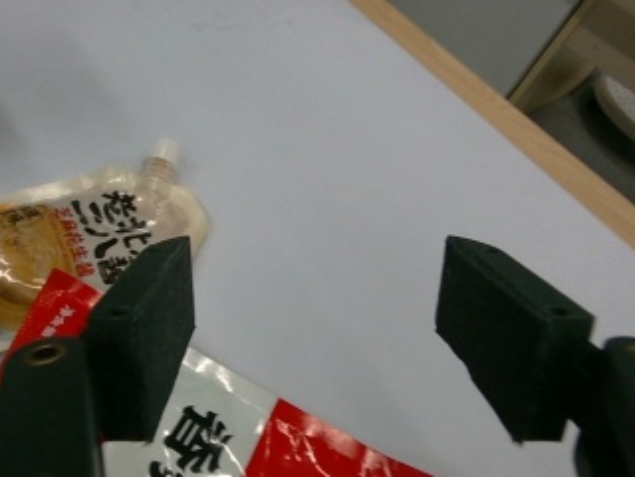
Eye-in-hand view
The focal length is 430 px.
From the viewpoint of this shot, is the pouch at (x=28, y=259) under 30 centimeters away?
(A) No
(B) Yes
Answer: B
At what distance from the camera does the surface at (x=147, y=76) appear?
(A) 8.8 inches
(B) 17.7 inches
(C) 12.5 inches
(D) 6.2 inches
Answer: C
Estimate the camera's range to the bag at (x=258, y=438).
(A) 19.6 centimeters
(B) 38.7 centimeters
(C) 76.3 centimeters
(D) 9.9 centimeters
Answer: A
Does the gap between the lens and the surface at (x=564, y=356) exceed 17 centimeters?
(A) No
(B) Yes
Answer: A
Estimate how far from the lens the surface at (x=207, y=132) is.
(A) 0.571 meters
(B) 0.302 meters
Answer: B
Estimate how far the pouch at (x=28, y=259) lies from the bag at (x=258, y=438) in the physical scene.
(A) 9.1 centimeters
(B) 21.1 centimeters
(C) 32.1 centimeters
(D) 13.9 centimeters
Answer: D
